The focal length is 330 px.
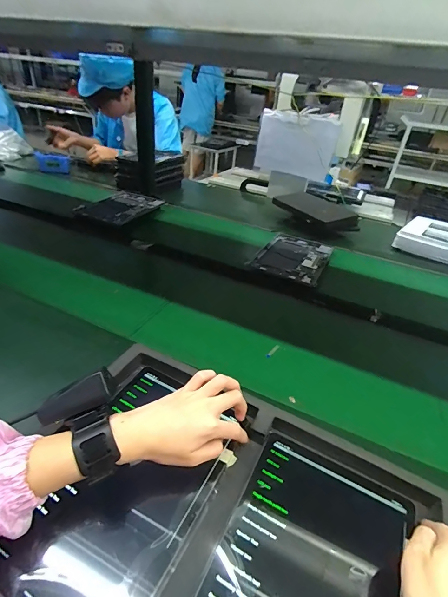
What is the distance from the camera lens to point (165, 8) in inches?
10.73

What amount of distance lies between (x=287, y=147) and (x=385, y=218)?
0.50 metres

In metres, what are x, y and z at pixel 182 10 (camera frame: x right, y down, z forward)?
(-0.036, -0.251, 0.283)

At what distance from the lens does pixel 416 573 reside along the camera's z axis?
25.5cm

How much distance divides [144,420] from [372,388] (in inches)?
15.06

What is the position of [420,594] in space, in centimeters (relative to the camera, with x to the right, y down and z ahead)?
(14.6, 21.9, 24.4)

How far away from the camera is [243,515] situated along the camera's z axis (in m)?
0.33

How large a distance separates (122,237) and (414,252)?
2.781ft

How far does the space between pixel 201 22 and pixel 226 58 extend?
0.64m

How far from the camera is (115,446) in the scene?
1.003ft

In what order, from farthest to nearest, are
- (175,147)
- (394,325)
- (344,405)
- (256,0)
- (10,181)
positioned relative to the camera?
(175,147), (10,181), (394,325), (344,405), (256,0)

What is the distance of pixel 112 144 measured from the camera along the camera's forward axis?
1677 millimetres

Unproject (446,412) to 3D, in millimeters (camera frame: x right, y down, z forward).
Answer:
(334, 171, 492)

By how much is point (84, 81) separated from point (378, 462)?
1610 mm

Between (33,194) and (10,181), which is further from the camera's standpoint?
(10,181)

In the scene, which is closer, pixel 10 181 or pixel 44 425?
pixel 44 425

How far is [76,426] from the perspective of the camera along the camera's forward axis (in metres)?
0.31

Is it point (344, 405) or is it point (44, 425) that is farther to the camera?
point (344, 405)

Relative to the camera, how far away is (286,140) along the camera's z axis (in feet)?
3.93

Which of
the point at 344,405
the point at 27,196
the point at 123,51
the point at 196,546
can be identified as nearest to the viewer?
the point at 196,546

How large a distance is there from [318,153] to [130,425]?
1.14 meters

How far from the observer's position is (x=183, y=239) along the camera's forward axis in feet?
3.29

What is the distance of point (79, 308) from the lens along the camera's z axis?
1.975ft
